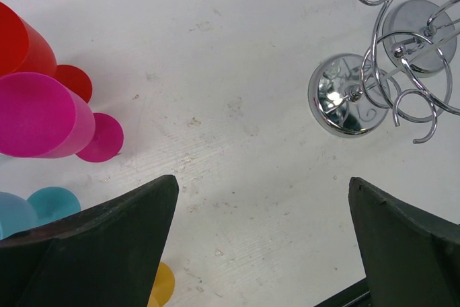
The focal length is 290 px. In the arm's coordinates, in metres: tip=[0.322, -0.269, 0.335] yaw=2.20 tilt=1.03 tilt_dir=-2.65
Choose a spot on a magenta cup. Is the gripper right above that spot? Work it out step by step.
Magenta cup: pixel (41, 118)
Where the gripper would land: (227, 185)
Error right in the picture ≈ -0.190 m
Error up in the picture ≈ 0.063 m
Picture right, in the arm's axes = (cos(yaw), sin(yaw)) = (cos(2.20), sin(2.20)) = (-0.589, 0.808)
Picture up, in the arm's axes = (-sin(yaw), cos(yaw)) = (-0.808, -0.589)
Move = error right × picture right + error up × picture up = -0.190 × (-0.589, 0.808) + 0.063 × (-0.808, -0.589) = (0.061, -0.191) m
New position = tip + move = (0.322, -0.269) + (0.061, -0.191) = (0.383, -0.460) m
Length of the move = √(0.061² + (-0.191)²) = 0.201 m
Lined up (within 0.02 m)? 0.201 ≥ 0.02, so no
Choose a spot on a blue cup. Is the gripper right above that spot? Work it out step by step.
Blue cup: pixel (13, 219)
Where the gripper would land: (227, 185)
Error right in the picture ≈ -0.213 m
Error up in the picture ≈ -0.034 m
Picture right, in the arm's axes = (cos(yaw), sin(yaw)) = (cos(2.20), sin(2.20)) = (-0.589, 0.808)
Picture up, in the arm's axes = (-sin(yaw), cos(yaw)) = (-0.808, -0.589)
Move = error right × picture right + error up × picture up = -0.213 × (-0.589, 0.808) + (-0.034) × (-0.808, -0.589) = (0.153, -0.152) m
New position = tip + move = (0.322, -0.269) + (0.153, -0.152) = (0.475, -0.421) m
Length of the move = √(0.153² + (-0.152)²) = 0.216 m
Lined up (within 0.02 m)? 0.216 ≥ 0.02, so no
